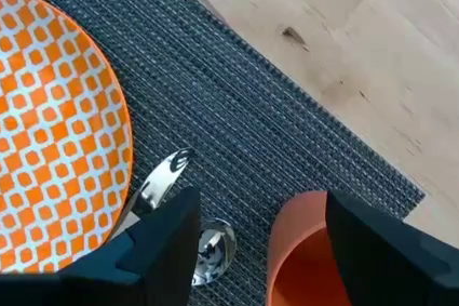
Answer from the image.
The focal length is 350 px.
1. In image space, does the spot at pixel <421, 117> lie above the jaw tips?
yes
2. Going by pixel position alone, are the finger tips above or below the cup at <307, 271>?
above
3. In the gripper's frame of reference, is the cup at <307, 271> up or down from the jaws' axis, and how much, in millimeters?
107 down
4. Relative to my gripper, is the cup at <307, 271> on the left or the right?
right
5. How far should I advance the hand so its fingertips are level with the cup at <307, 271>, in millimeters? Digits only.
94
